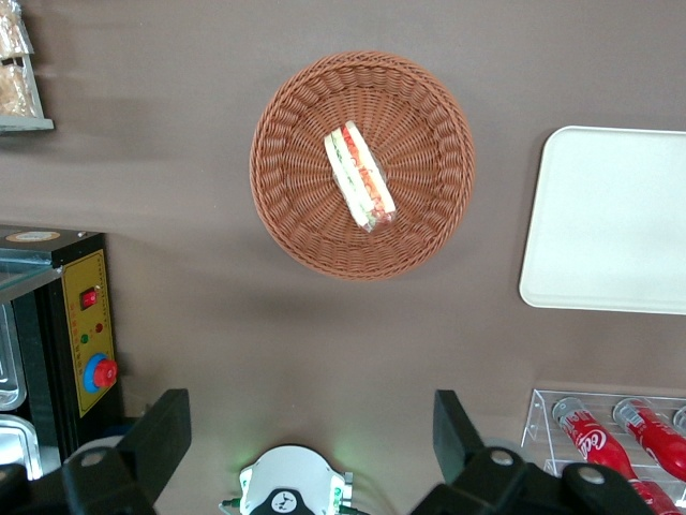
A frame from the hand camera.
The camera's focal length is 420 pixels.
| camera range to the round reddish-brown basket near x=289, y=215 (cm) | 59.2 |
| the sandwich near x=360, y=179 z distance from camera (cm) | 50.5 |
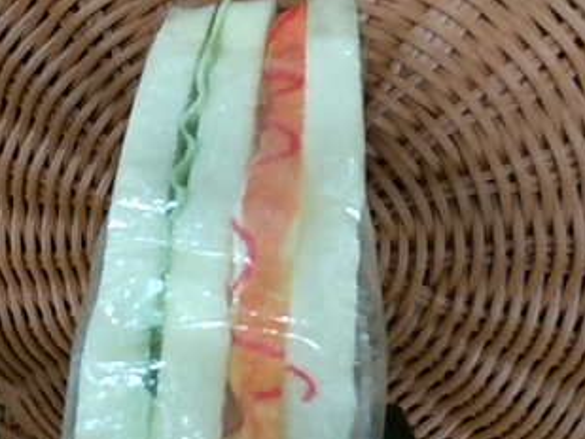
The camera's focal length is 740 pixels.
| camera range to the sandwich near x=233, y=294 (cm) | 13.4 |
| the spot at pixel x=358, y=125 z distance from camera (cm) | 15.0 |
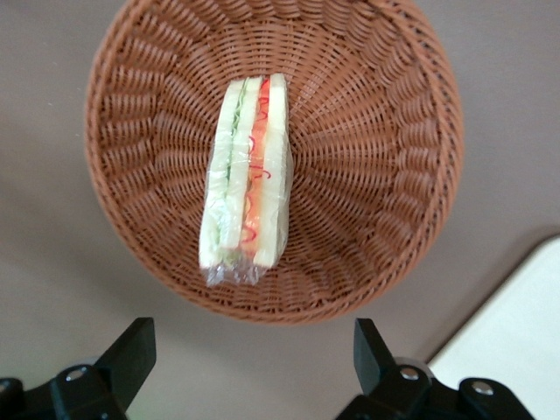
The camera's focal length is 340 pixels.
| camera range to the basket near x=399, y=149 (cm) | 28.5 |
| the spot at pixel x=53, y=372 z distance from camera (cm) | 44.7 |
